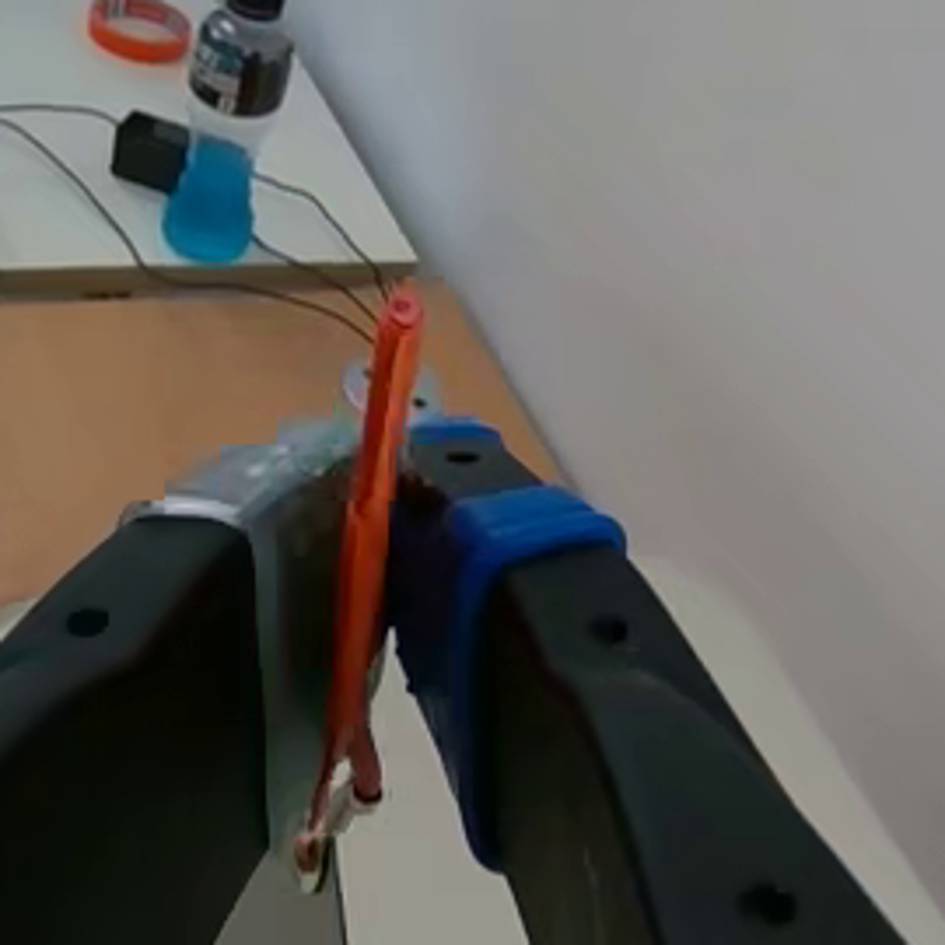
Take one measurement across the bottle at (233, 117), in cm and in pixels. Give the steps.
Actual size ≈ 5.9 cm
Edges: (191, 107), (272, 127)
Size in the image = √((272 - 191)² + (127 - 107)²) = 83 px
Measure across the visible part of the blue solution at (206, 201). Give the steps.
Actual size ≈ 9.5 cm
Edges: (206, 134), (206, 260)
Size in the image = 260 - 134 = 126 px
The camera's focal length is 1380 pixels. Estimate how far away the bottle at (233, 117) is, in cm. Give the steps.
Depth = focal length · actual size / size in the image = 1380 · 5.9 / 83 = 98.1 cm
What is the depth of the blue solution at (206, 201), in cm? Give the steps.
Depth = focal length · actual size / size in the image = 1380 · 9.5 / 126 = 104.0 cm
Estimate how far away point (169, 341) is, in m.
0.98
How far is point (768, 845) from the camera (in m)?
0.07
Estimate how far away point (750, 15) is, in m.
0.81
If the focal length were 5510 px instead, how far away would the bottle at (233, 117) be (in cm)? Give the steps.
Depth = focal length · actual size / size in the image = 5510 · 5.9 / 83 = 391.7 cm
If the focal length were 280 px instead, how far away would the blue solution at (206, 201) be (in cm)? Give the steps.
Depth = focal length · actual size / size in the image = 280 · 9.5 / 126 = 21.1 cm
